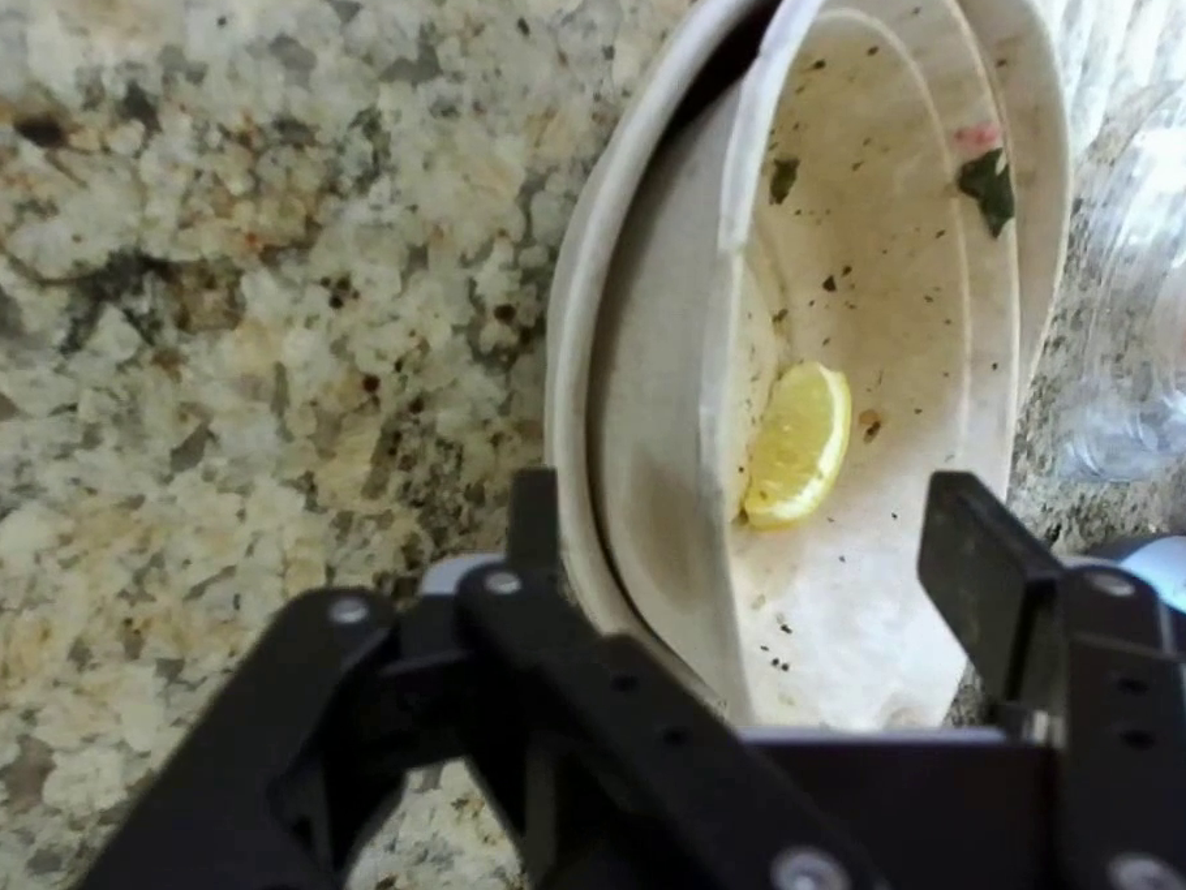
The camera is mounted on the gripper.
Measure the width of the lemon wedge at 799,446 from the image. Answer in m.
0.029 m.
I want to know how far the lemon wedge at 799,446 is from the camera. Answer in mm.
306 mm.
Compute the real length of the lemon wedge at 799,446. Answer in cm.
5.6 cm.
